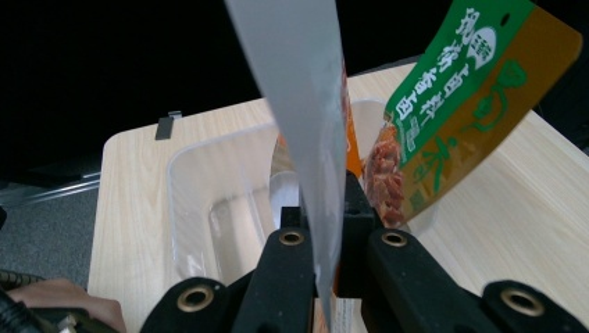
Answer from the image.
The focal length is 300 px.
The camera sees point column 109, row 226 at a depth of 348 millimeters.
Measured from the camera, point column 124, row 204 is 366 millimeters away.
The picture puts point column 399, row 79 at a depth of 488 millimeters.
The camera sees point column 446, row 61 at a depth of 242 millimeters.
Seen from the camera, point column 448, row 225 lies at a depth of 332 millimeters.
